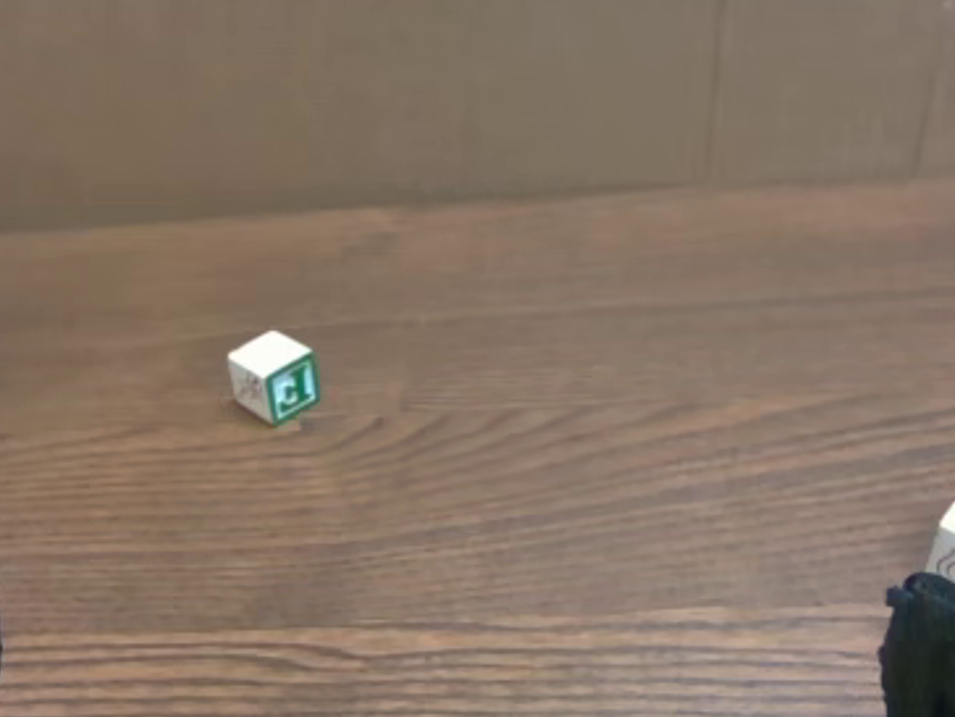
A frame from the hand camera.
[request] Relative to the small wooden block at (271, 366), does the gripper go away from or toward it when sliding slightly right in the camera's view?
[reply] Away from.
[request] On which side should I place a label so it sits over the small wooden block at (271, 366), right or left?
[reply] Left.
